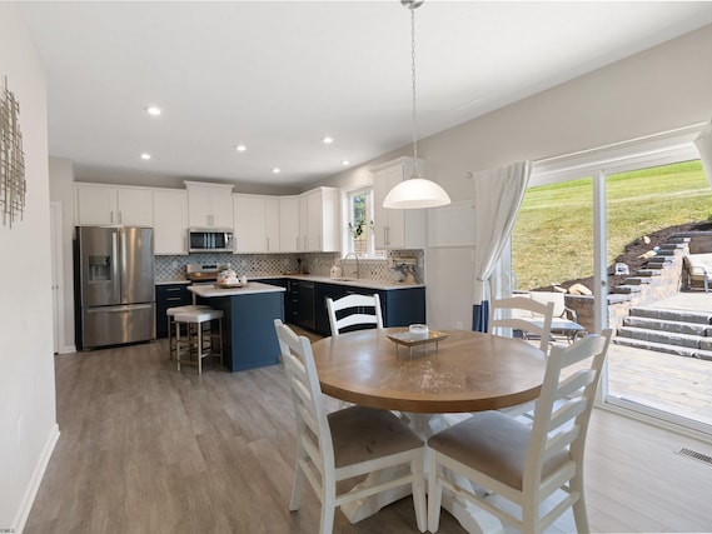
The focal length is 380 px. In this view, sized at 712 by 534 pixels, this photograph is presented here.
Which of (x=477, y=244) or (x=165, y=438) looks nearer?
(x=165, y=438)

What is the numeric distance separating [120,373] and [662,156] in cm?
528

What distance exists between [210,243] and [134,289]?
4.58ft

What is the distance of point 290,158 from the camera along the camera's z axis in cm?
527

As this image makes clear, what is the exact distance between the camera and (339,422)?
70.2 inches

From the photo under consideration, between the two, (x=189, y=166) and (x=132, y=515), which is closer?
(x=132, y=515)

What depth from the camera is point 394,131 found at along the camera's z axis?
4241 millimetres

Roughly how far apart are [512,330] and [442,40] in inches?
109

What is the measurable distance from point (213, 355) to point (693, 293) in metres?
4.53

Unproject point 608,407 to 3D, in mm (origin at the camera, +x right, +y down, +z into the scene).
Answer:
(1966, 1090, 2917)

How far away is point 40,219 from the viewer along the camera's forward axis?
246cm

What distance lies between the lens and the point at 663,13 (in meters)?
2.18

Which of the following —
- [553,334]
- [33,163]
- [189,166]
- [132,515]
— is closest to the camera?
[132,515]

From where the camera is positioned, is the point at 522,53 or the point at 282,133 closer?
the point at 522,53

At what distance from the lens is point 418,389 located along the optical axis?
4.71 feet

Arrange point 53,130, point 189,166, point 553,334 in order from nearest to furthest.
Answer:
point 553,334 → point 53,130 → point 189,166

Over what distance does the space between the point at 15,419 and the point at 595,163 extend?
3.98 meters

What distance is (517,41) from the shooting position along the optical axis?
2.46 m

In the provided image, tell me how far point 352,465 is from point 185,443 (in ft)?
5.23

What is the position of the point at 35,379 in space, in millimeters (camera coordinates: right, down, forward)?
(-1871, 659, 2236)

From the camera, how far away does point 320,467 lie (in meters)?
1.49

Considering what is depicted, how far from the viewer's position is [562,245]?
10.9 feet

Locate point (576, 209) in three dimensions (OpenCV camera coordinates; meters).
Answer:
(1.87, -0.49, 3.19)
